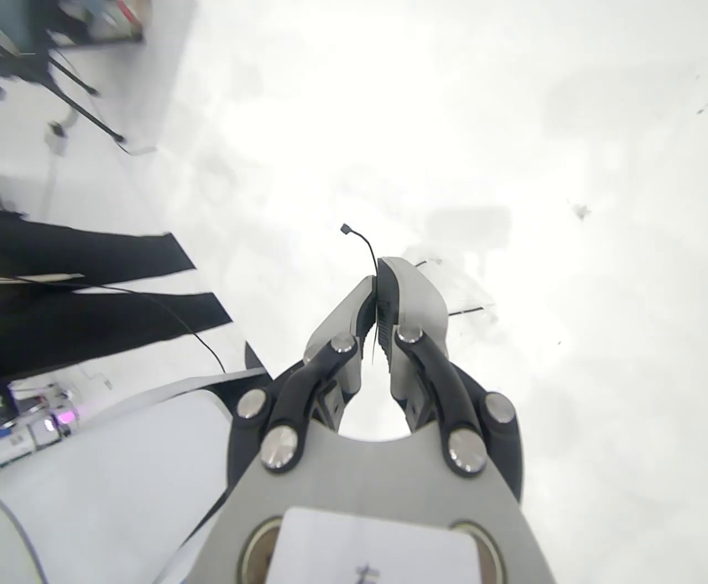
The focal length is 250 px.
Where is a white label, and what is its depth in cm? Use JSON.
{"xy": [321, 546], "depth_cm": 4.5}
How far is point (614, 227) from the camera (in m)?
0.181
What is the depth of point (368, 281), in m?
0.117
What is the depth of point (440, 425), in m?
0.063
